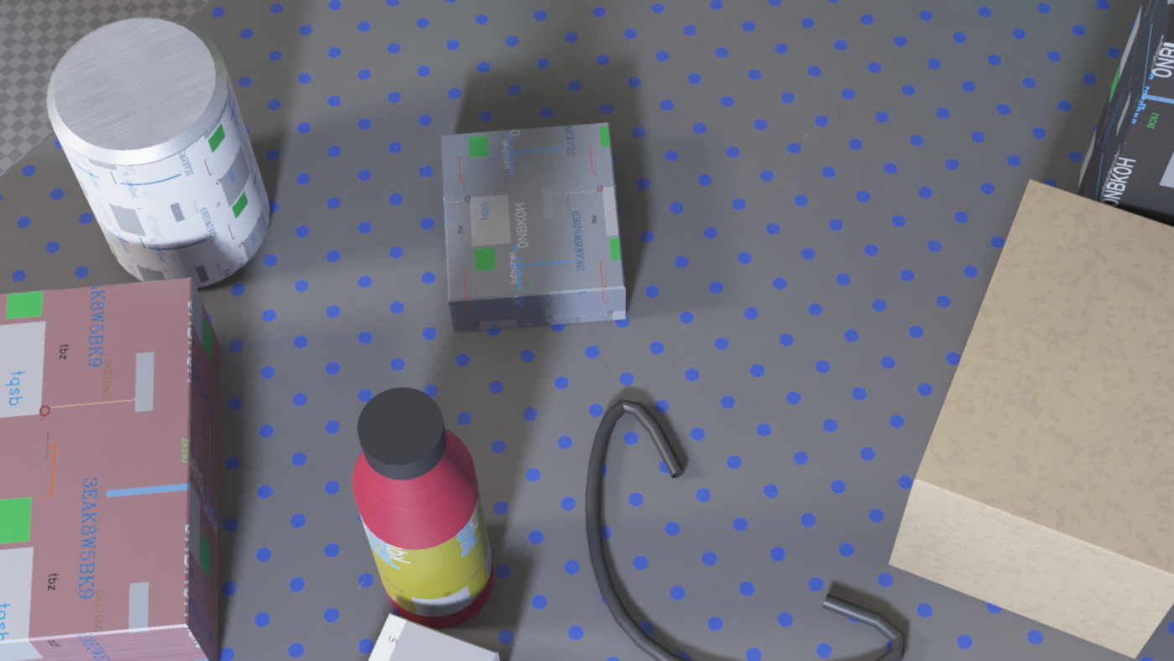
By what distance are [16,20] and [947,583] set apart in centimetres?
128.1

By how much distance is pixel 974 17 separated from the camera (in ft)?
3.04

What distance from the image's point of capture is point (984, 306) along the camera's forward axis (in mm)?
753

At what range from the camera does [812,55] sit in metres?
0.92

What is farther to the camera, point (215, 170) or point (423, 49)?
point (423, 49)

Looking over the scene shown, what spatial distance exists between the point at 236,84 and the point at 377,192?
9.4cm

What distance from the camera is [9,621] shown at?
28.75 inches

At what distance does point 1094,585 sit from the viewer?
0.73 metres

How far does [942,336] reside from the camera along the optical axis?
84.5 centimetres

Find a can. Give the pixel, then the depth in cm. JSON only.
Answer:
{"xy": [160, 149], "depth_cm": 77.1}

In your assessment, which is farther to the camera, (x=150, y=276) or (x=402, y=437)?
(x=150, y=276)

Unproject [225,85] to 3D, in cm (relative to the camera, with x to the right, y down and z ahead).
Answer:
(-14.8, -10.0, 78.8)

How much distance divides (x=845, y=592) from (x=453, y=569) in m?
0.17

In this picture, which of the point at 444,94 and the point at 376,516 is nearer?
the point at 376,516

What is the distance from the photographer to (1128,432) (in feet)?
2.38

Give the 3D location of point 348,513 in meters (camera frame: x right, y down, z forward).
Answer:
(-0.101, 0.077, 0.812)

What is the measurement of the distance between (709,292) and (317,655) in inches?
9.23

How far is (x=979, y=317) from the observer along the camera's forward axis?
29.55 inches
